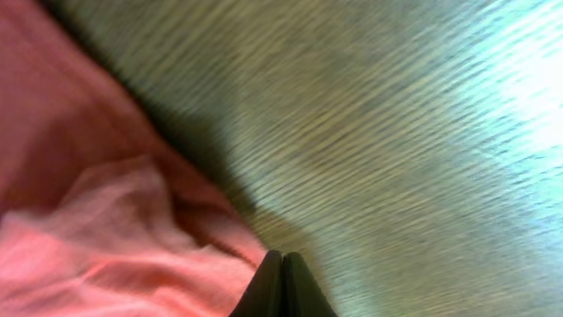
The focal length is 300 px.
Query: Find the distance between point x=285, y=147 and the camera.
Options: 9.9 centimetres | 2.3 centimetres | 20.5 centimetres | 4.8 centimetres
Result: 9.9 centimetres
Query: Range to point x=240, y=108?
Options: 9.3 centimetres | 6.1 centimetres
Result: 9.3 centimetres
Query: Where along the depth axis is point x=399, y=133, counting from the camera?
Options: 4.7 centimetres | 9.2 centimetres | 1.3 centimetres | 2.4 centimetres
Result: 9.2 centimetres
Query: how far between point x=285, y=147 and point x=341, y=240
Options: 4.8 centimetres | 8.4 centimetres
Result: 4.8 centimetres
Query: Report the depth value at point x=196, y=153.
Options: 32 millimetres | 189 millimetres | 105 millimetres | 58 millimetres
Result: 105 millimetres
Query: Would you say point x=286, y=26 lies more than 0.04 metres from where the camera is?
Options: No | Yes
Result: Yes
